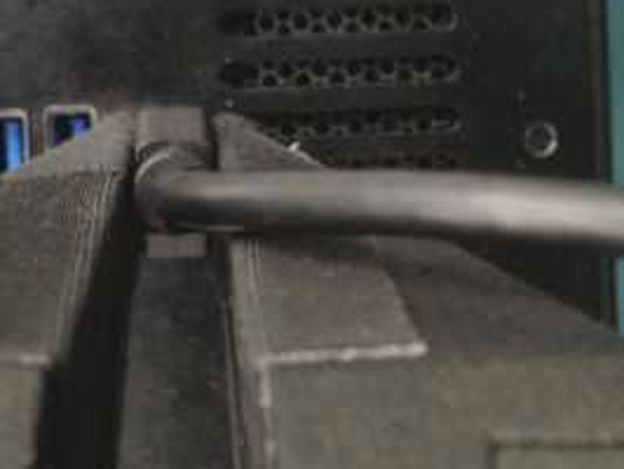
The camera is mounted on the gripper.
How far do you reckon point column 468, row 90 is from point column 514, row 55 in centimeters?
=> 0.7cm
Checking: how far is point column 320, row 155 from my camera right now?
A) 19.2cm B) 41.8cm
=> A
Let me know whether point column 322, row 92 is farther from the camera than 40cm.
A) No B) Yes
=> A
